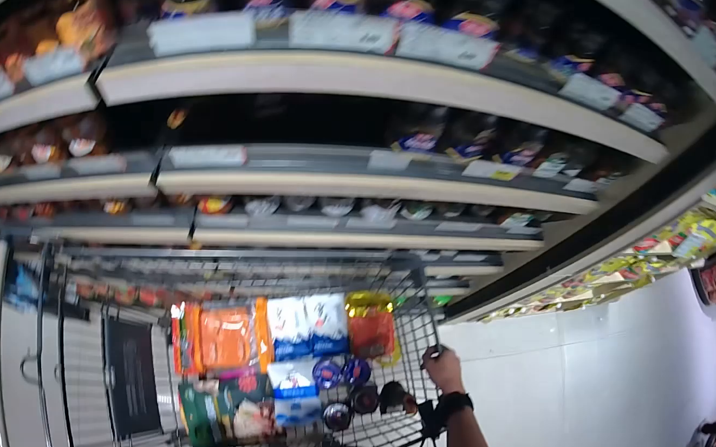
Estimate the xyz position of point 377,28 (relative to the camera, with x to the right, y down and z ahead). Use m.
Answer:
(0.020, -0.179, 0.266)

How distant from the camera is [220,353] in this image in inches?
29.51

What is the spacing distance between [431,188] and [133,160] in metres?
0.450

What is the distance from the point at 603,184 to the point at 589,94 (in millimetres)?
277

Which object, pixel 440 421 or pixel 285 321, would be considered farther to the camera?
pixel 285 321

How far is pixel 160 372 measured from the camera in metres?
0.623

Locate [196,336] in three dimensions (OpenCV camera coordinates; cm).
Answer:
(-41.6, 28.8, 74.9)

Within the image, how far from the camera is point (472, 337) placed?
1317 millimetres

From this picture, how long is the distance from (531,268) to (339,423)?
2.188 feet

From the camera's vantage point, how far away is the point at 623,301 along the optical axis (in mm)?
1500

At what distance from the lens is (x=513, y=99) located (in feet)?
1.042

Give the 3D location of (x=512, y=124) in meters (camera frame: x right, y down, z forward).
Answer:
(0.225, -0.146, 0.434)

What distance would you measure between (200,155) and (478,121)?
38.2cm

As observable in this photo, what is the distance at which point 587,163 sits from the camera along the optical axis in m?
0.492

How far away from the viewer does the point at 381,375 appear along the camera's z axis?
2.584ft

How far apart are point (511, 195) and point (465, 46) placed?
0.338 m

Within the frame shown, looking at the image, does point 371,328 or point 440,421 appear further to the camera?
point 371,328

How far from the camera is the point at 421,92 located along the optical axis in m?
0.300

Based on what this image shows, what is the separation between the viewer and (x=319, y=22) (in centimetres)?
25.7

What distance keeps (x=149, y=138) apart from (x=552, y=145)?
637 mm
